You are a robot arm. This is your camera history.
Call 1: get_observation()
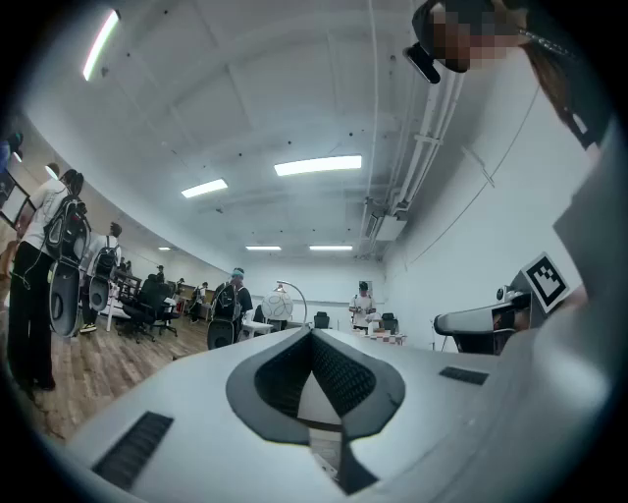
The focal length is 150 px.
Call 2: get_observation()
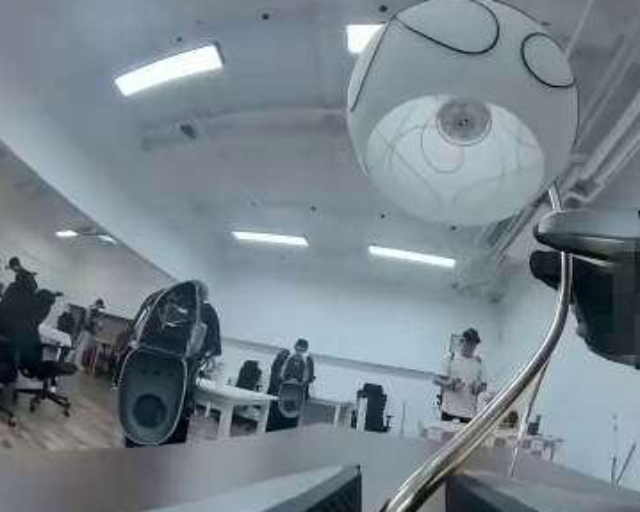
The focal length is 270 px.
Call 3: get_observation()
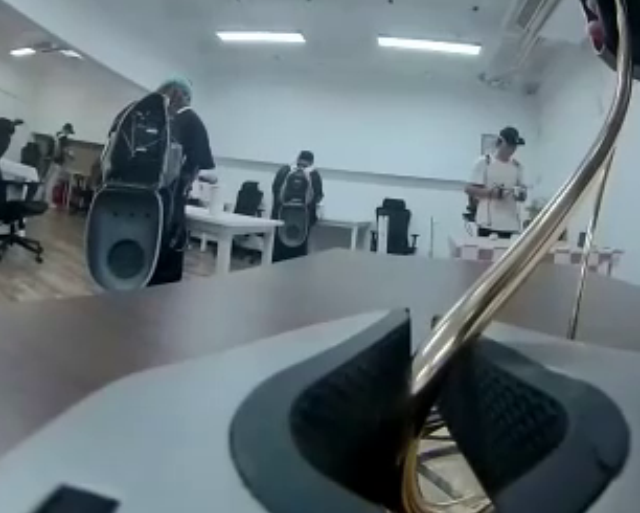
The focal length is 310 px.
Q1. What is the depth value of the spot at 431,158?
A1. 14.1 ft.

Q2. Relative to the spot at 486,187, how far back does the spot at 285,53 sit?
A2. 6.6 ft.

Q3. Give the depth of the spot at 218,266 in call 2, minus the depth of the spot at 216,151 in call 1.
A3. 11.3 ft.

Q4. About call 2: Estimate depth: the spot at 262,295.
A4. 17.8 ft.

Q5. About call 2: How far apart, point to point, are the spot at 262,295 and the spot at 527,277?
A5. 15.7 ft.

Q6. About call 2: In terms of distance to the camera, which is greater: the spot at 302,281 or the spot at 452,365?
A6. The spot at 302,281.

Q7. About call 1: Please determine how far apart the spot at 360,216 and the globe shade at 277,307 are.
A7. 11.9 ft.

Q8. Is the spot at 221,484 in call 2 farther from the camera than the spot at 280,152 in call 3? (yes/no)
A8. No.

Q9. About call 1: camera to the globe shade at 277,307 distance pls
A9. 1.7 ft.

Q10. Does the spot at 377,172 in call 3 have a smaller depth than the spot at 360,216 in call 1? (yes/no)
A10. No.

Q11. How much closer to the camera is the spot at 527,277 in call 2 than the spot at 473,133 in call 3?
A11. 2.1 ft.

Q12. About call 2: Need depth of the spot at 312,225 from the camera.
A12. 15.3 ft.

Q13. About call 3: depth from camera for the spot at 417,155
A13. 14.3 ft.

